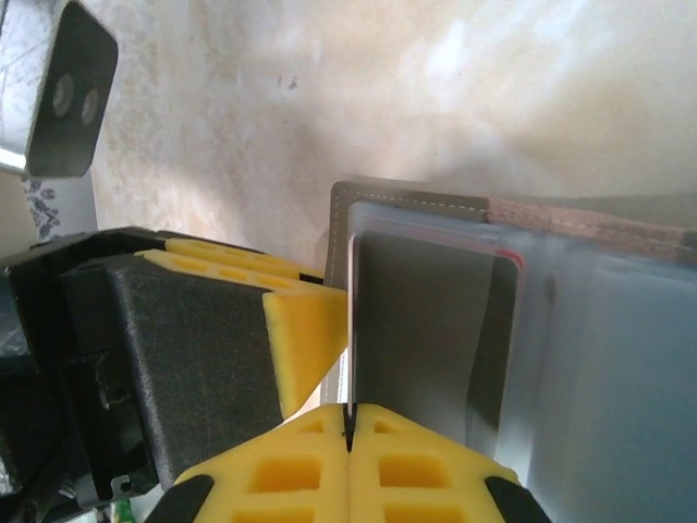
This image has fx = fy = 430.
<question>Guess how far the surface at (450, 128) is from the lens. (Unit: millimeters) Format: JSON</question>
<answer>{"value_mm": 107}</answer>
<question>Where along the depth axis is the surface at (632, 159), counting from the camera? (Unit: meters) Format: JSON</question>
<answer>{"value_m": 0.078}</answer>
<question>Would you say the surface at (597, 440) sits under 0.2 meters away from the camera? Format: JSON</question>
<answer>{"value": true}</answer>
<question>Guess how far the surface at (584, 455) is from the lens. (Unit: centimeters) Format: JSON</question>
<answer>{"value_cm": 9.0}</answer>
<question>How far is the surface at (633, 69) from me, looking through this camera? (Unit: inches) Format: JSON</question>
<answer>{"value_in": 3.0}</answer>
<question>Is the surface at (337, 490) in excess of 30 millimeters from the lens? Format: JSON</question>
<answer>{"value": true}</answer>
